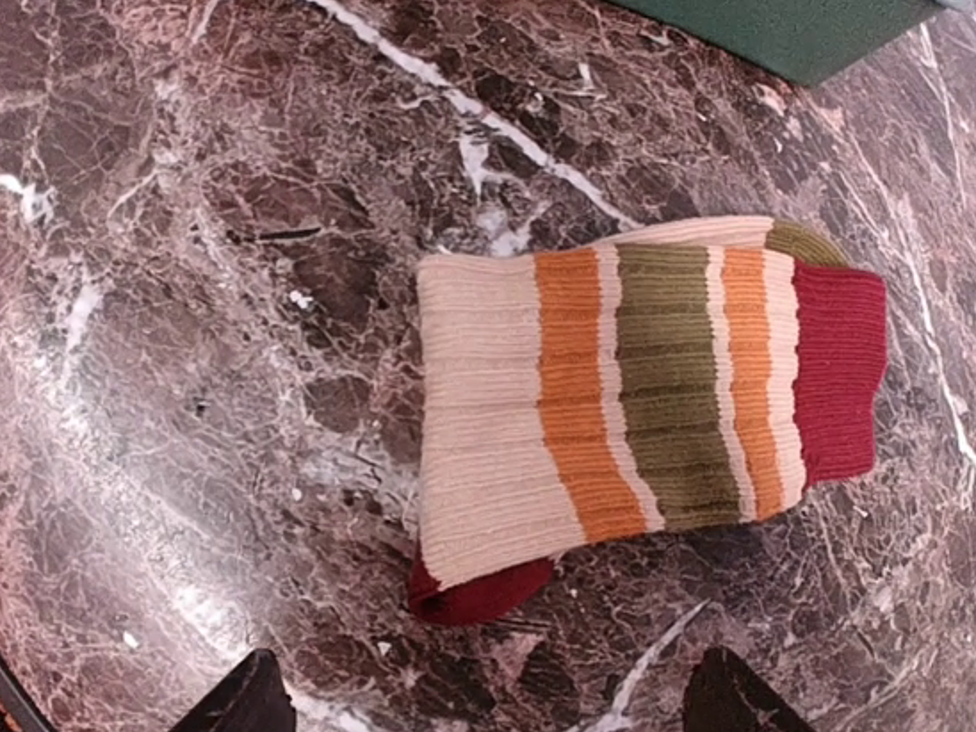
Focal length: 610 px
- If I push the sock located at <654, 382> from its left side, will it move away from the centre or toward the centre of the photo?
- away from the centre
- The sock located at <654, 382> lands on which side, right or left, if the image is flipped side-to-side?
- left
